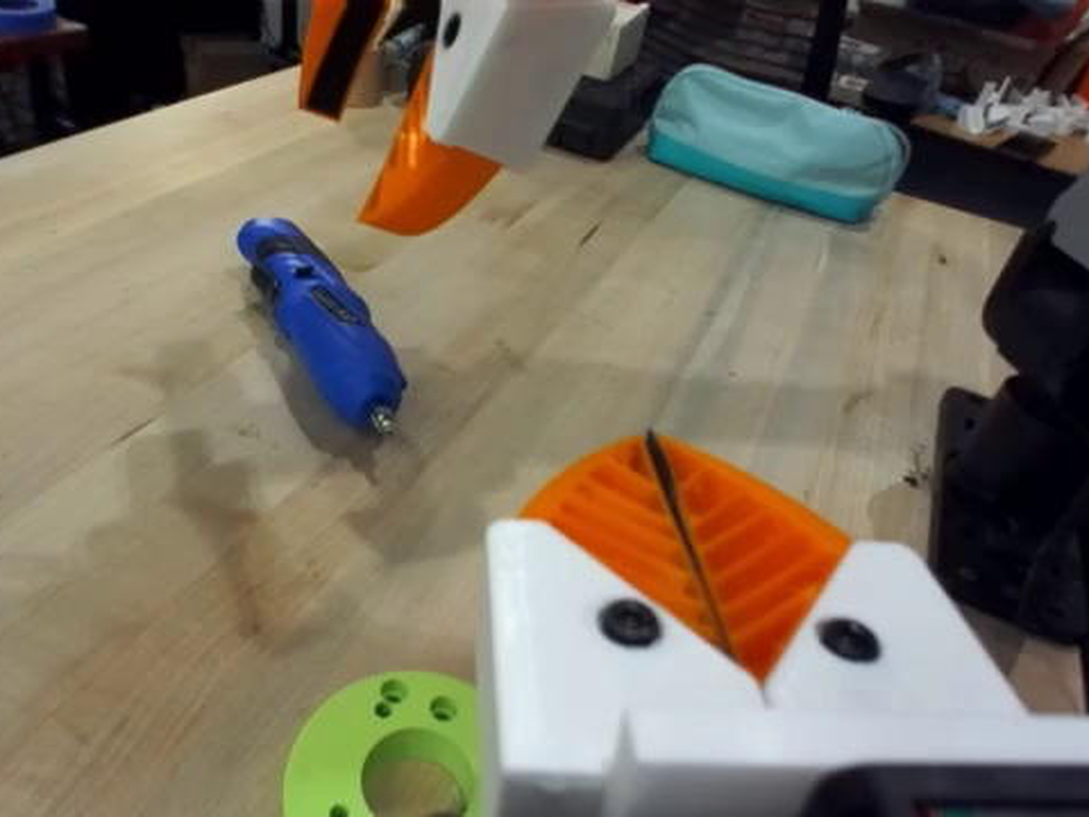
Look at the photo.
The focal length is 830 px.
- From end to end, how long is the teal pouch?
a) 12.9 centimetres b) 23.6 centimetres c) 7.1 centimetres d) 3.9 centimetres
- b
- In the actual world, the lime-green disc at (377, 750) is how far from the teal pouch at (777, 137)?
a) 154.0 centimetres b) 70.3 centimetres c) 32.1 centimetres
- b
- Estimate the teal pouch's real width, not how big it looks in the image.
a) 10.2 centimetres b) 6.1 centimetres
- a
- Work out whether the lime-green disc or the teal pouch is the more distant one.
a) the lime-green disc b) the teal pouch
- b
